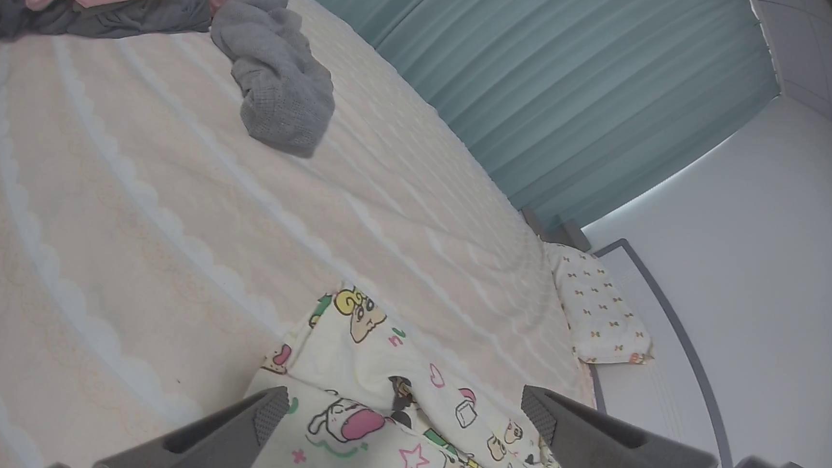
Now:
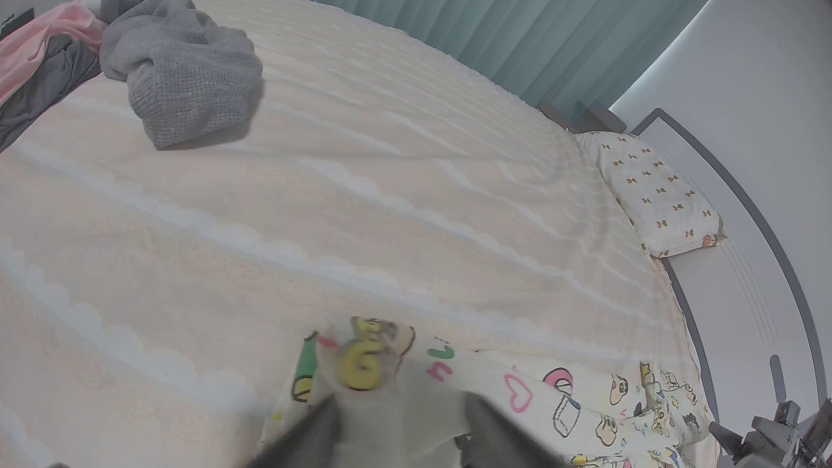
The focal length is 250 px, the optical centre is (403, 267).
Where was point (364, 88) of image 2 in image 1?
[392, 154]
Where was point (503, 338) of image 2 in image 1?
[433, 354]
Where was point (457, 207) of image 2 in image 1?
[428, 263]
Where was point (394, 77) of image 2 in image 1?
[416, 151]
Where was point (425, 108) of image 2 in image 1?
[429, 185]
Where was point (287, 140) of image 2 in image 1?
[335, 173]
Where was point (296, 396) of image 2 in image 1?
[310, 324]
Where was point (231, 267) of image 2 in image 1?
[285, 240]
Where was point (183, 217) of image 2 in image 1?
[261, 193]
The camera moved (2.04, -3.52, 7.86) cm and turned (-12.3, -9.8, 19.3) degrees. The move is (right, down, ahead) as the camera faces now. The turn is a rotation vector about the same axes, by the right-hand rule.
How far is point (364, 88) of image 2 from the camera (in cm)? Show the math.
Match in image 1: (392, 154)
Lens distortion: too large to triangulate
Depth ≈ 28.7 cm
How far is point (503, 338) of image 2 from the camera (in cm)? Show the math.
Match in image 1: (433, 354)
Lens distortion: small
Without the rotation = (433, 354) rotated by (12.3, 9.8, -19.3) degrees = (493, 279)
Shift in y = 279 - 338 = -59 px
Pixels from centre = 279 - 267 = 12 px
Depth = (focal length * move down - pixels from centre * move ahead) / shift = (250 * (-3.52) - 12 * 7.86) / (-59) = (-880 - 94.32) / (-59) = -974.32 / (-59) = 16.5 cm
